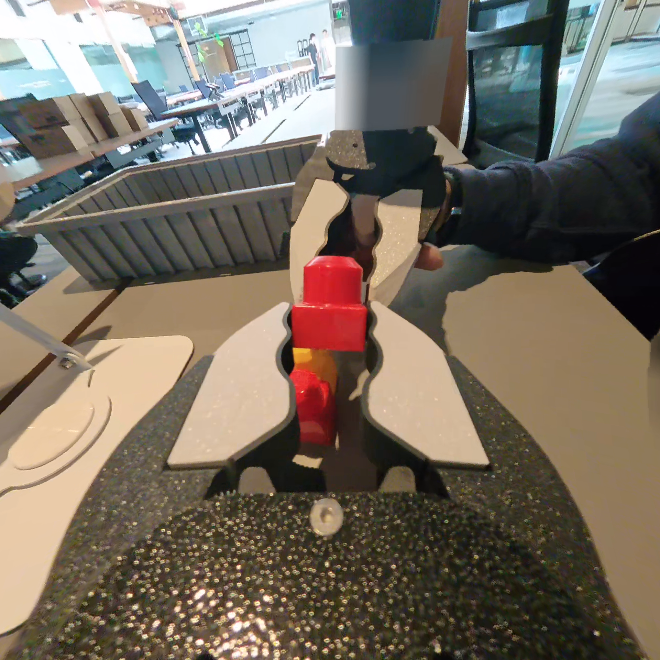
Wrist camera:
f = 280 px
Camera-to-spot at pixel (332,384) range?
A. 21.5 cm B. 37.7 cm
A

Compute the depth of the spot at pixel (198,402) in camera coordinates.
A. 4.7 cm B. 7.9 cm C. 13.2 cm
B

Could you estimate how far the spot at pixel (205,297) is from the camera?
A. 17.8 cm B. 36.6 cm
B

Pick the nearer of the spot at pixel (231,245) and the spot at pixel (612,80).
A. the spot at pixel (231,245) B. the spot at pixel (612,80)
A

What distance separates the spot at pixel (332,384) from the spot at pixel (612,80)?
A. 552.3 cm B. 260.0 cm C. 122.4 cm D. 1172.8 cm
A

Give me the depth of the spot at pixel (287,224).
A. 36.4 cm B. 72.9 cm
A

Find the distance between the spot at pixel (35,51) and the camera.
A. 199.6 cm B. 426.1 cm
B

